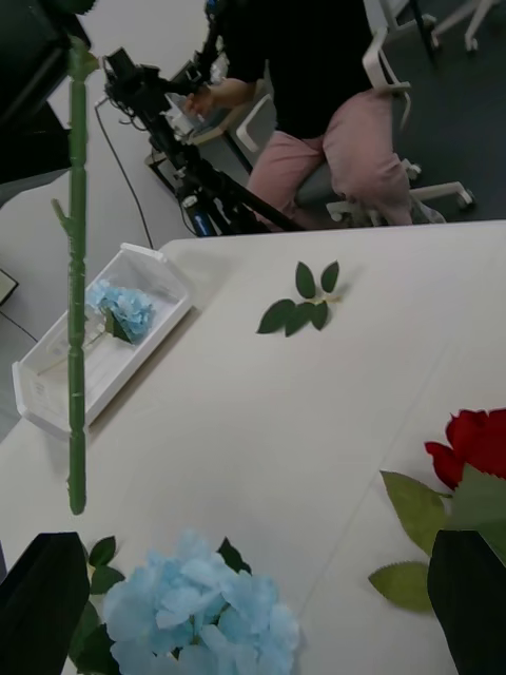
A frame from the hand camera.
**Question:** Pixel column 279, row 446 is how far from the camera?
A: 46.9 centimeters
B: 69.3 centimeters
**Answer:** A

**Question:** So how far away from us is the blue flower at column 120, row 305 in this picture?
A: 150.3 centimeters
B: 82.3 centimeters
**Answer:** B

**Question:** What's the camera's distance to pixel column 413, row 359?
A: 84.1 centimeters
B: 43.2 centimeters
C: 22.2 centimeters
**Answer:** B

